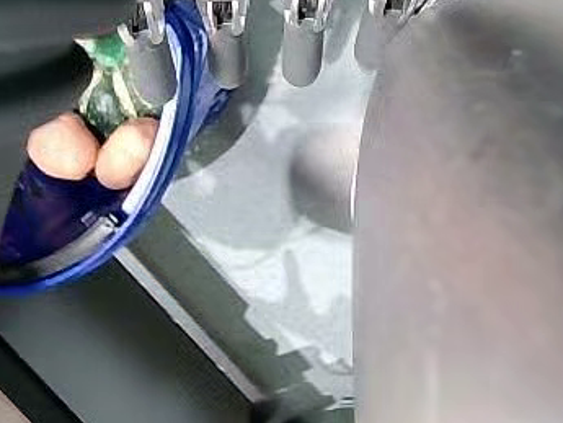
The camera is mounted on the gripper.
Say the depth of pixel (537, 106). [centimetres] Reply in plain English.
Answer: The depth is 11.6 centimeters.
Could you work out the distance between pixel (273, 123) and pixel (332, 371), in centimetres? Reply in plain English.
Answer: 42.4 centimeters
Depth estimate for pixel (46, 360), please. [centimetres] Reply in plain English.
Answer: The camera is 49.2 centimeters from pixel (46, 360).
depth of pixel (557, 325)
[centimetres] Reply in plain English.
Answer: I'd say 8.4 centimeters.
